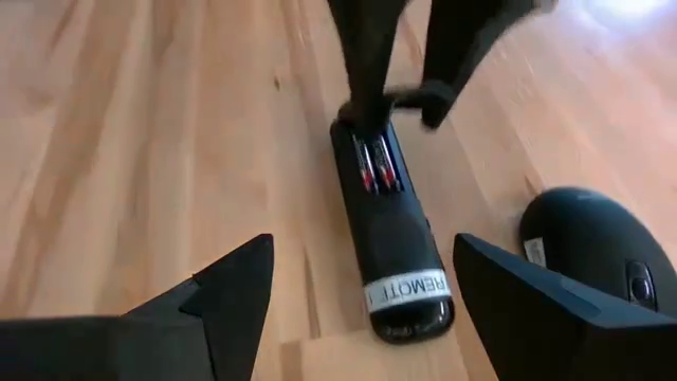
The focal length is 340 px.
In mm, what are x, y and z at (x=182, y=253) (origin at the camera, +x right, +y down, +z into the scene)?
(-83, 33, 183)

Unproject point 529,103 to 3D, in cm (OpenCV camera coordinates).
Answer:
(14.1, -6.5, 25.3)

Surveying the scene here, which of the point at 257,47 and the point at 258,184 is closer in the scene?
the point at 258,184

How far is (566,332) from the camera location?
6.1cm

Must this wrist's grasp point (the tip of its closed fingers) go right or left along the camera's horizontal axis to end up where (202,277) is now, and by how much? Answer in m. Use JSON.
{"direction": "left", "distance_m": 0.040}

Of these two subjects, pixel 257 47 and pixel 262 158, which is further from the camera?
pixel 257 47

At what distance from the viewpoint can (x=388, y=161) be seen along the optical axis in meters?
0.193

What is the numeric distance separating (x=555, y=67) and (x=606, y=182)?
4.31 inches

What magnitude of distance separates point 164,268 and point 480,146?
0.205m

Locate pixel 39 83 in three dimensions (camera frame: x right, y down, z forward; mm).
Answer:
(-209, -76, 238)

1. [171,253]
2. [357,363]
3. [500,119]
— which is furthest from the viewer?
[500,119]

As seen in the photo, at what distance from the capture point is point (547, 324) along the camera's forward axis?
0.066 metres

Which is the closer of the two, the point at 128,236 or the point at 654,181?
the point at 128,236

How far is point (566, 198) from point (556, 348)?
0.143 m

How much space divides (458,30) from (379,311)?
5.31 inches

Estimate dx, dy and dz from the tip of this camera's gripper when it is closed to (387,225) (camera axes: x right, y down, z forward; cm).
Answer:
(1.4, -0.1, 6.6)

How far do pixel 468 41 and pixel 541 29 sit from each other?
200mm

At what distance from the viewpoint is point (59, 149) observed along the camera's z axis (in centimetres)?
21.1

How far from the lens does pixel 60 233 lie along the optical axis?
184mm

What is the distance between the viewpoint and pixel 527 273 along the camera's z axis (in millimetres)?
76

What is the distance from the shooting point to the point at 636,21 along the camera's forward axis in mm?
314

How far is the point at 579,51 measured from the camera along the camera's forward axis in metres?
0.287

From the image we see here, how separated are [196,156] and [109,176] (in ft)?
0.167

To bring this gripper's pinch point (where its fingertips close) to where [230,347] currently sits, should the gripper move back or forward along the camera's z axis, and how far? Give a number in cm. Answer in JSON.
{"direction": "back", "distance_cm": 3.7}

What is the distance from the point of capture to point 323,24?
0.287 metres

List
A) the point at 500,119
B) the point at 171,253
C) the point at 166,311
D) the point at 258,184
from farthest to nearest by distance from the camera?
the point at 500,119 > the point at 258,184 > the point at 171,253 > the point at 166,311

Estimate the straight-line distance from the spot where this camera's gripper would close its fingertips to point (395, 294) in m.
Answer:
0.056
